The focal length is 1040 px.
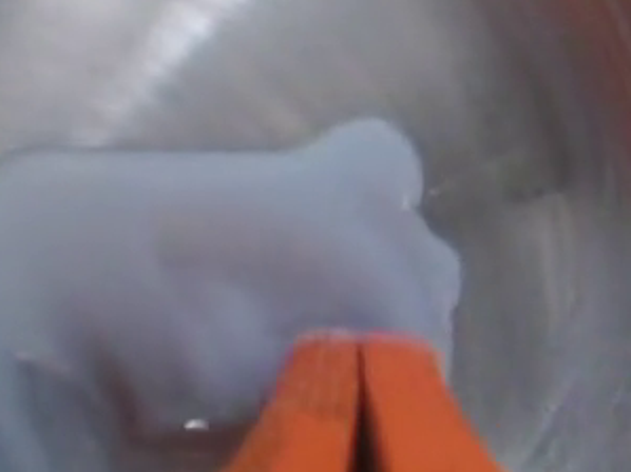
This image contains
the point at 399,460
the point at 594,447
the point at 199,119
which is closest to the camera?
the point at 399,460

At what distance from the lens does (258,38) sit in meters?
0.112

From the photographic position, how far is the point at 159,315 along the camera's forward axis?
0.116 meters

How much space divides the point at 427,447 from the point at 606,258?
0.164ft

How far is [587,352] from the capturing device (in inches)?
5.34

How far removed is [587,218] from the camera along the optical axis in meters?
0.130

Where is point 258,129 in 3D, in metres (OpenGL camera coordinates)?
(-0.006, 0.012, -0.115)

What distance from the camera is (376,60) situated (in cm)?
11.7

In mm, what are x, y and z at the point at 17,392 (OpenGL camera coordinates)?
(-31, -16, -113)

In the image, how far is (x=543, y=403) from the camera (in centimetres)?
13.6

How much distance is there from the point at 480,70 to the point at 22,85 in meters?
0.051

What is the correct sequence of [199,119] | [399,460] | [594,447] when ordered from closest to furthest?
[399,460] → [199,119] → [594,447]

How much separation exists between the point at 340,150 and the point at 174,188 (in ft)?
0.064

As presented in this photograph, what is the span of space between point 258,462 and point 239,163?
37mm

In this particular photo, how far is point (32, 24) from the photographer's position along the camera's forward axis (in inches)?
4.08

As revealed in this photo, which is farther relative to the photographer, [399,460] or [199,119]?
[199,119]

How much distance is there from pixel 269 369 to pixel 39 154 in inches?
1.42

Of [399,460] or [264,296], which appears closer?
[399,460]

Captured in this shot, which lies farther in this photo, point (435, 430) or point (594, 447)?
point (594, 447)

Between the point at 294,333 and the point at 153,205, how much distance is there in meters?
0.023

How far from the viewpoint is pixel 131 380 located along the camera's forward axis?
4.61 inches

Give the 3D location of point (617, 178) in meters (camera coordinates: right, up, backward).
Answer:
(0.038, 0.007, -0.128)

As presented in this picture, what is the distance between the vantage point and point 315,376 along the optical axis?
106mm
